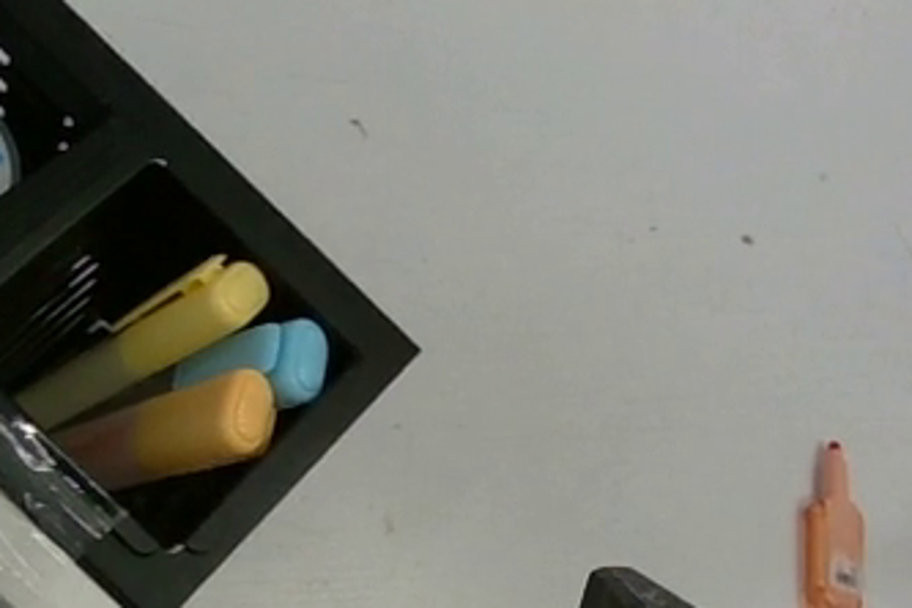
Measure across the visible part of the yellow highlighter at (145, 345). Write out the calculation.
True size ≈ 1.8 cm
Opposite edges: (126, 315), (161, 371)
Size in the image = √((161 − 126)² + (371 − 315)²) = 66 px
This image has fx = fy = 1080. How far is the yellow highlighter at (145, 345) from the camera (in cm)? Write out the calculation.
Distance from the camera = focal length × true size / size in the image = 1080 × 1.8 / 66 = 29.5 cm
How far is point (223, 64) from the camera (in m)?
0.457
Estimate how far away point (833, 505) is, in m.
0.485
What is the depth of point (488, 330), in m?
0.463
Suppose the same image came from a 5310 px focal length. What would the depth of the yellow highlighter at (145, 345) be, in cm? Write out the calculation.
Distance from the camera = focal length × true size / size in the image = 5310 × 1.8 / 66 = 144.8 cm
